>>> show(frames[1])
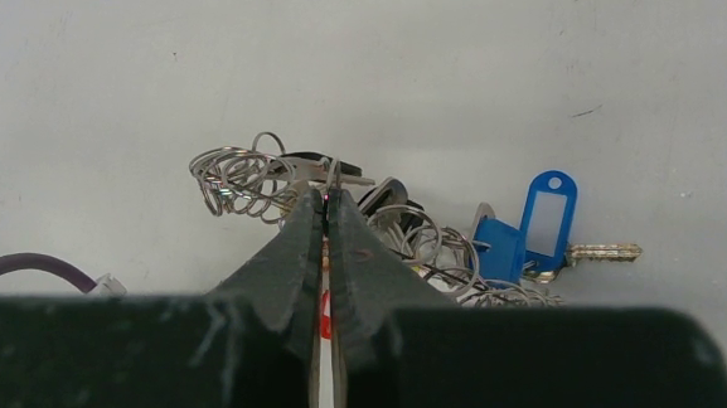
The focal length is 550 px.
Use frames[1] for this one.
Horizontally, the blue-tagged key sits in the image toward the right.
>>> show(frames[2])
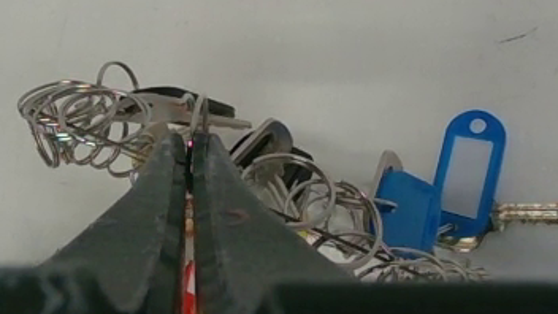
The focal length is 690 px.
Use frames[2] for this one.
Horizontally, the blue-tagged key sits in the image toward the right.
